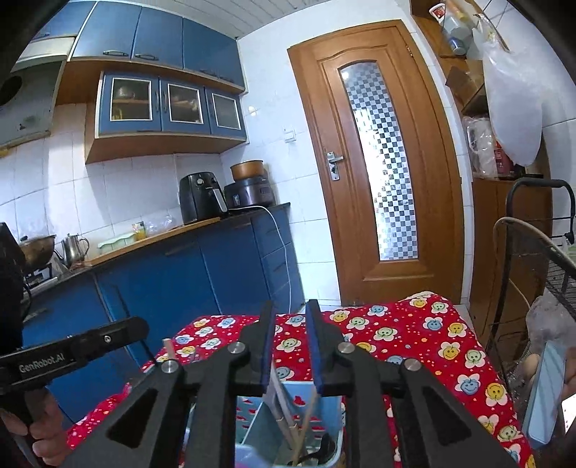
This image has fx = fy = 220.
From the camera, the surface at (233,151) is more distant than the surface at (319,81) by 472 mm.
Of the pair the surface at (272,433) and the surface at (221,105), the one farther out is the surface at (221,105).
The distance from the camera to the surface at (190,302) exceeds that to the surface at (137,254) by 189 mm.
